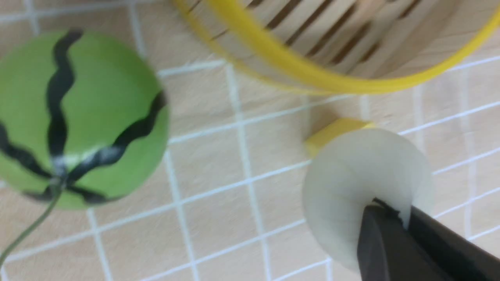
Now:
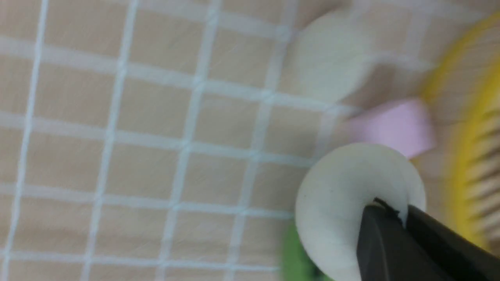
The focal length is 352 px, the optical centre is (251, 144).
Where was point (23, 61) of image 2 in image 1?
out of view
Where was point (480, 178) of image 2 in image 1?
out of view
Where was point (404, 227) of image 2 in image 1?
on the gripper
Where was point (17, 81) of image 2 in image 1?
out of view
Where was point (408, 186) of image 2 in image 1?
moved
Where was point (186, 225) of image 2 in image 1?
out of view
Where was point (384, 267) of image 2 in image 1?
on the gripper
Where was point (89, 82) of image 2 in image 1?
out of view
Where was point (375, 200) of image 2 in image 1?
on the gripper
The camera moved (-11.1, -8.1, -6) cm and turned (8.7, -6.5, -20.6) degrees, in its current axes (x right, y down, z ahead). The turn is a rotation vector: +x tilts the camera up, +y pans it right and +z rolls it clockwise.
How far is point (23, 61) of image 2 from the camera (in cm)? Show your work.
Same point in image 1: out of view, so can't triangulate
Estimated depth ≈ 21.0 cm
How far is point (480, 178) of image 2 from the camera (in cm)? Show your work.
Same point in image 1: out of view, so can't triangulate
Estimated depth ≈ 25.8 cm
